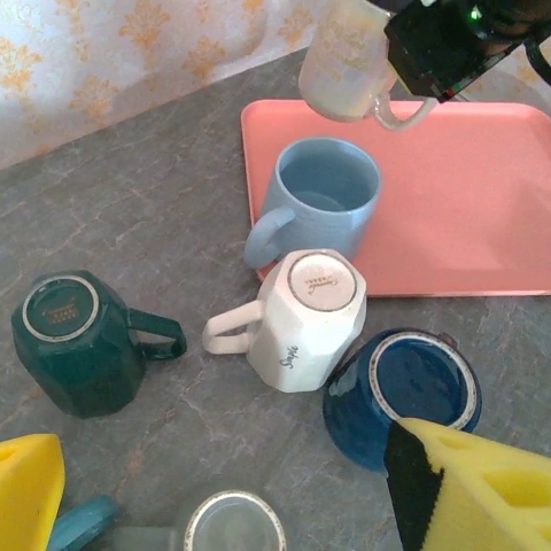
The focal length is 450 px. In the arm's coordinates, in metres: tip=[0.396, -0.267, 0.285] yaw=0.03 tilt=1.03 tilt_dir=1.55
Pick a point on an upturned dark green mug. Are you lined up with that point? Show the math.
Upturned dark green mug: at (79, 344)
Spot straight below the gripper: (201, 517)
Gap right in the picture ≈ -0.075 m
Gap up in the picture ≈ 0.092 m
Picture right, in the arm's axes = (cos(yaw), sin(yaw)) = (cos(0.03), sin(0.03)) = (1.000, 0.030)
Picture up, in the arm's axes = (-sin(yaw), cos(yaw)) = (-0.030, 1.000)
Move = gap right × picture right + gap up × picture up = -0.075 × (1.000, 0.030) + 0.092 × (-0.030, 1.000) = (-0.078, 0.090) m
Target = tip + move = (0.396, -0.267) + (-0.078, 0.090) = (0.318, -0.177) m
Length of the move = √((-0.078)² + 0.090²) = 0.119 m
Lined up (within 0.02 m)? 0.119 ≥ 0.02, so no
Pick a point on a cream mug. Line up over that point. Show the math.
Cream mug: at (347, 60)
Spot straight below the gripper: (201, 517)
Gap right in the picture ≈ 0.114 m
Gap up in the picture ≈ 0.335 m
Picture right, in the arm's axes = (cos(yaw), sin(yaw)) = (cos(0.03), sin(0.03)) = (1.000, 0.030)
Picture up, in the arm's axes = (-sin(yaw), cos(yaw)) = (-0.030, 1.000)
Move = gap right × picture right + gap up × picture up = 0.114 × (1.000, 0.030) + 0.335 × (-0.030, 1.000) = (0.104, 0.338) m
Target = tip + move = (0.396, -0.267) + (0.104, 0.338) = (0.500, 0.071) m
Length of the move = √(0.104² + 0.338²) = 0.354 m
Lined up before moving (within 0.02 m)? 0.354 ≥ 0.02, so no
